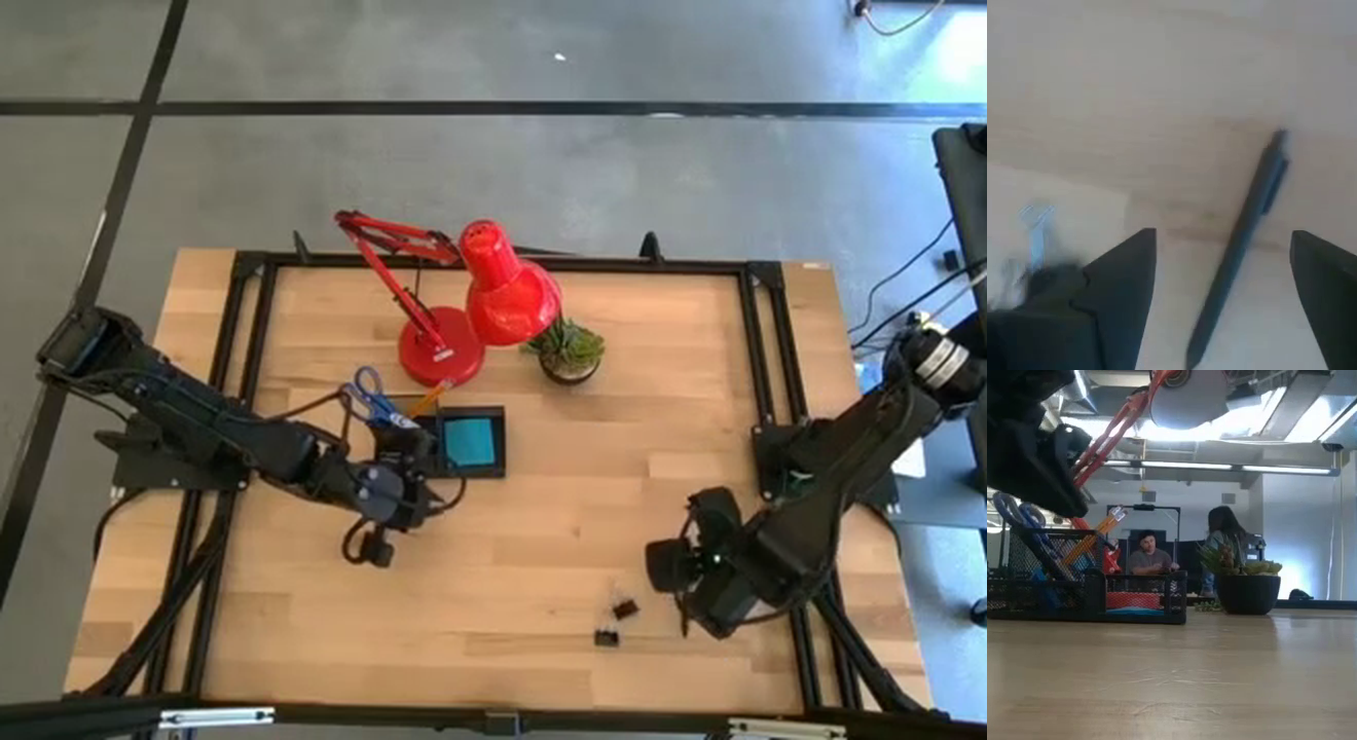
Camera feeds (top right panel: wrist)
Compute the x-y correction (end-effector frame, no approach) needed to point the gripper at the black pen near (1241, 242).
Right by 1.3 cm, down by 3.5 cm.
Would the gripper still be short of the black pen near (1241, 242) after advancing 9 cm in the direction it points?
No.
